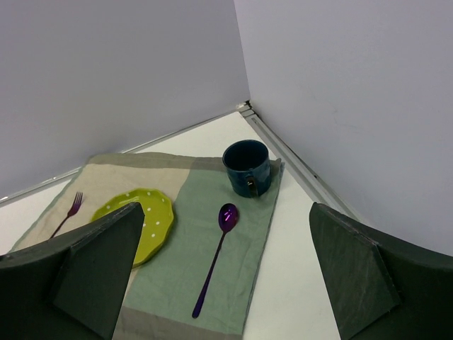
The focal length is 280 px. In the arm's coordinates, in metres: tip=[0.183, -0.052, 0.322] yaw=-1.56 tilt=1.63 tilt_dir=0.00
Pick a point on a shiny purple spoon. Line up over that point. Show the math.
Shiny purple spoon: pixel (228, 214)
Going straight down, the gripper lands: below the image
Error right in the image: about -0.062 m
Error up in the image: about 0.225 m
Image right, in the arm's axes = (cos(yaw), sin(yaw)) = (cos(-1.56), sin(-1.56)) = (0.011, -1.000)
Image up, in the arm's axes = (-sin(yaw), cos(yaw)) = (1.000, 0.011)
Move = error right * image right + error up * image up = -0.062 * (0.011, -1.000) + 0.225 * (1.000, 0.011) = (0.224, 0.064) m
Target = tip + move = (0.183, -0.052) + (0.224, 0.064) = (0.407, 0.012) m
Length of the move = sqrt(0.224^2 + 0.064^2) = 0.233 m
Lined up before the move (within 0.02 m)? 0.233 >= 0.02, so no
